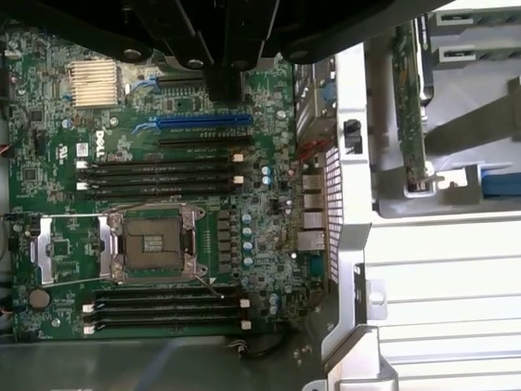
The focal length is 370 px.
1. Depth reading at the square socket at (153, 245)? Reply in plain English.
35.2 centimeters, roughly.
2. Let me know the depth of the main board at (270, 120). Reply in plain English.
36.1 centimeters.
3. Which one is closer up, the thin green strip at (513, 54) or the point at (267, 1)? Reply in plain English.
The point at (267, 1) is closer.
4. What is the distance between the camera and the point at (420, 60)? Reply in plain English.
Estimated at 30.4 centimeters.
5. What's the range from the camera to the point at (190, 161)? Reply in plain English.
The camera is 35.4 centimeters from the point at (190, 161).
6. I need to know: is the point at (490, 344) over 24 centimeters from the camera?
Yes.
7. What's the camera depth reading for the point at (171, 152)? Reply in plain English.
Approximately 35.7 centimeters.
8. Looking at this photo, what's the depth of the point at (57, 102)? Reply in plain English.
35.6 centimeters.
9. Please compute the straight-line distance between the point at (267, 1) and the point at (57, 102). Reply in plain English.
Somewhere around 34.9 centimeters.
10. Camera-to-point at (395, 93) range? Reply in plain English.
Approximately 35.7 centimeters.
